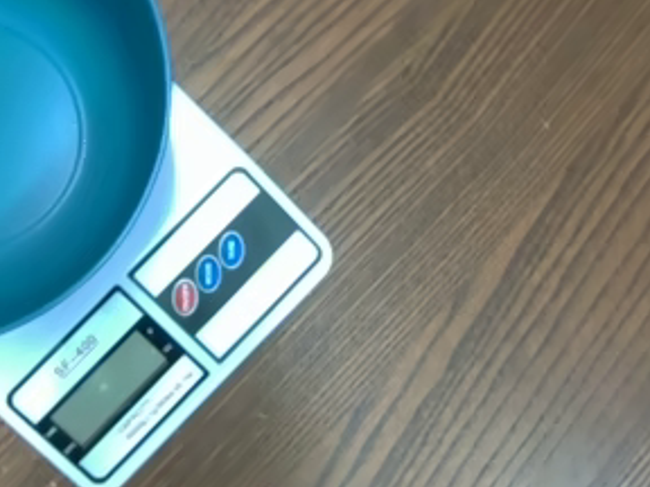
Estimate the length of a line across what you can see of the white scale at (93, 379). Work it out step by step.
Physical span ≈ 15.3 cm
Edges: (17, 432), (261, 170)
Span in pixels = √((261 - 17)² + (432 - 170)²) = 358 px
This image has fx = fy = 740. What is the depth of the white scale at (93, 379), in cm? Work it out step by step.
Depth = focal length × physical span / span in pixels = 740 × 15.3 / 358 = 31.6 cm
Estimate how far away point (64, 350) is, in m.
0.309
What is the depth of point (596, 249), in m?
0.355
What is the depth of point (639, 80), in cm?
36.1
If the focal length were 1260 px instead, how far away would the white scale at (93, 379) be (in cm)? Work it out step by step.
Depth = focal length × physical span / span in pixels = 1260 × 15.3 / 358 = 53.8 cm
